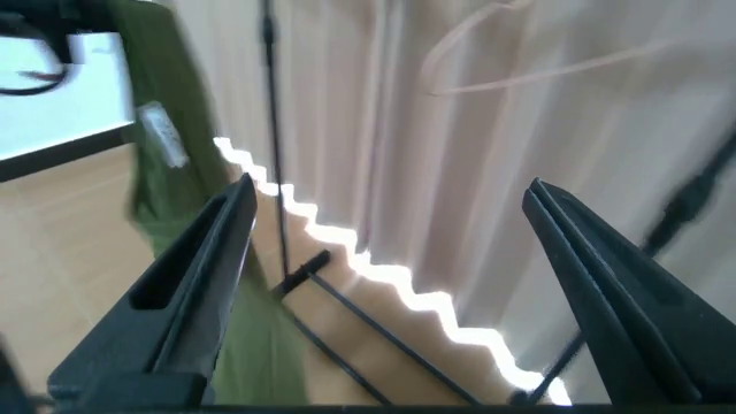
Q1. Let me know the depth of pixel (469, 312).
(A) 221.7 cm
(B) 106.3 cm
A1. B

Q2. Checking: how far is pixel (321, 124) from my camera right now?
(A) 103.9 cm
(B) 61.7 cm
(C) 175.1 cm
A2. A

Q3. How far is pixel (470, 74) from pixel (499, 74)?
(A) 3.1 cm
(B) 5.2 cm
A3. B

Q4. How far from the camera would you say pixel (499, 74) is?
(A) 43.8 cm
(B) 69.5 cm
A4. B

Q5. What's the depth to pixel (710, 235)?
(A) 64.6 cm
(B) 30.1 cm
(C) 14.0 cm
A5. A

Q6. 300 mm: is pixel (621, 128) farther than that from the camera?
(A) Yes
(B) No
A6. A

